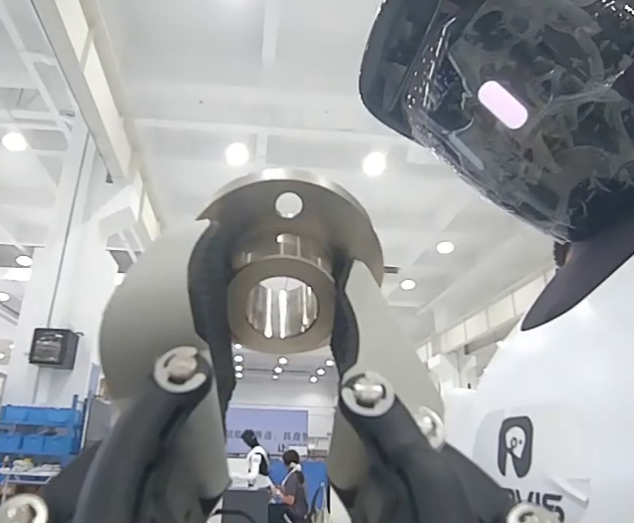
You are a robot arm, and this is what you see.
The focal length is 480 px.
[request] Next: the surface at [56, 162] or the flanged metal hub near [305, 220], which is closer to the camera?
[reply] The flanged metal hub near [305, 220]
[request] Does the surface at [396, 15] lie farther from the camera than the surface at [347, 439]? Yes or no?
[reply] Yes
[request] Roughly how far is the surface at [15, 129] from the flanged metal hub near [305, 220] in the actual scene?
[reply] 6.49 metres
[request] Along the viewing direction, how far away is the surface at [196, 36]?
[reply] 4.75 metres
